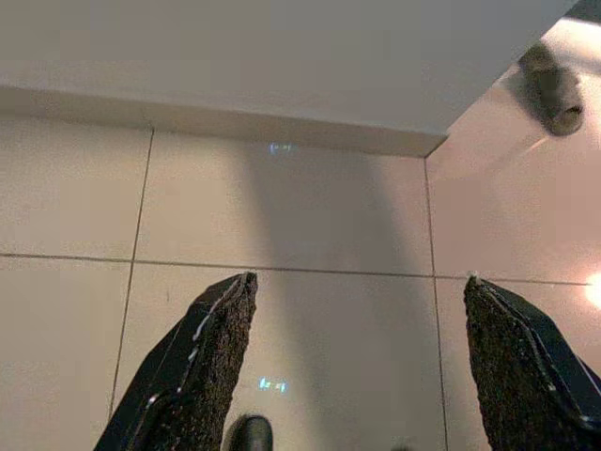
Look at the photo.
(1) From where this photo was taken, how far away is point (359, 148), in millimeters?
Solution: 833 millimeters
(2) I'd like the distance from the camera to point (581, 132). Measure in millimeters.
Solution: 969 millimeters
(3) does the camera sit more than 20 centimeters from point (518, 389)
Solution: no
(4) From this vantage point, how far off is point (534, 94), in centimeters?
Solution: 97.3 centimeters
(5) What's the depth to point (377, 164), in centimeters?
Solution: 83.2 centimeters
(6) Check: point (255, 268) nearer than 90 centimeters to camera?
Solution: yes
